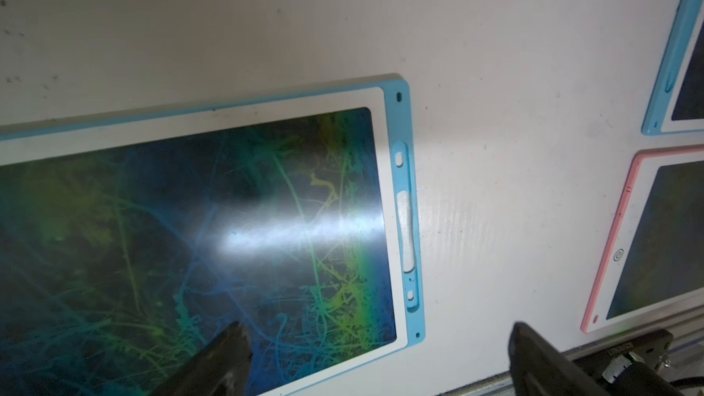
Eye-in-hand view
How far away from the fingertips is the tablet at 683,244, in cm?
The fingertips are 38.9 centimeters from the tablet at 683,244.

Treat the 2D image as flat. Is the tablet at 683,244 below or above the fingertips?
In the 2D image, the tablet at 683,244 is above the fingertips.

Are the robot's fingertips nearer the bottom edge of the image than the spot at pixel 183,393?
No.

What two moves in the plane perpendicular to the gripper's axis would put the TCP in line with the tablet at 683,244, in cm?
The alignment correction needed for the tablet at 683,244 in the end effector's frame is 33.5 centimeters right and 9.8 centimeters down.

